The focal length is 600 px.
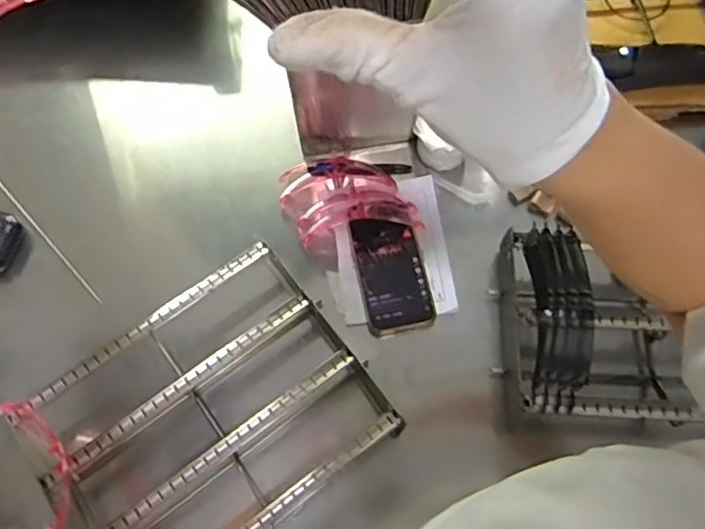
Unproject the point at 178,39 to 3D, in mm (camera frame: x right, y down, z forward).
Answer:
(-250, -323, 867)

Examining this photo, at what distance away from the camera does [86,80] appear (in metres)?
0.835

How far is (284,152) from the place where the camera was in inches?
30.92

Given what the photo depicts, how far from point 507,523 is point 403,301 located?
335 millimetres

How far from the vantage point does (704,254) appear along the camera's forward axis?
1.059 feet

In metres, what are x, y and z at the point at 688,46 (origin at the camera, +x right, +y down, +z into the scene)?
(0.434, -0.281, 0.780)

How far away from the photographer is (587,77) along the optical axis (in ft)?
0.749

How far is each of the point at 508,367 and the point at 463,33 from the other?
48.2 cm

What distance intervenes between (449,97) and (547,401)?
42.6cm

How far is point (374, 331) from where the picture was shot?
0.663m

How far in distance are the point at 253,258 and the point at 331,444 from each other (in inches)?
8.48

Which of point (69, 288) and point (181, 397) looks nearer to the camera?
point (181, 397)

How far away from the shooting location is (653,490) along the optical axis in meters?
0.303

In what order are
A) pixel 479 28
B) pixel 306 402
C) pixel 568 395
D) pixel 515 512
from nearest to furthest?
pixel 479 28 < pixel 515 512 < pixel 568 395 < pixel 306 402

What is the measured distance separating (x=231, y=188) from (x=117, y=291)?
18.1 cm

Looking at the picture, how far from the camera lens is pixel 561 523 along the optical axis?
1.073 ft

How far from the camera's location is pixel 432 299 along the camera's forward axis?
26.34 inches

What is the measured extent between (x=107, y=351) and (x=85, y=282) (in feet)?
0.426

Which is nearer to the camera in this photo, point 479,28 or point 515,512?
point 479,28

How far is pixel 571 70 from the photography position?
213 mm

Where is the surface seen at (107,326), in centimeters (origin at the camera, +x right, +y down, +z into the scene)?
(-27.4, 6.9, 67.5)

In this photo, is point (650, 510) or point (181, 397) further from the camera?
point (181, 397)

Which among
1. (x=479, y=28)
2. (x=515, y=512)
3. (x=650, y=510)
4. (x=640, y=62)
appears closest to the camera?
(x=479, y=28)
